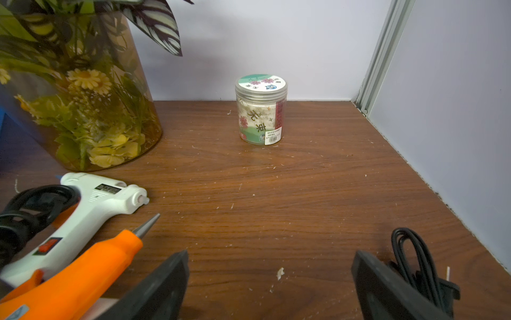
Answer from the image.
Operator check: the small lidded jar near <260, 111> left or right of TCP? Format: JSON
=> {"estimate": "left"}
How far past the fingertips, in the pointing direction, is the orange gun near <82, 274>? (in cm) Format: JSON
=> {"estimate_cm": 1.2}
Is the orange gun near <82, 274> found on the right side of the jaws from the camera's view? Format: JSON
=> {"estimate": false}
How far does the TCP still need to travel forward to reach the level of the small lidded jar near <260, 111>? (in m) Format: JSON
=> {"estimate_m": 0.219}
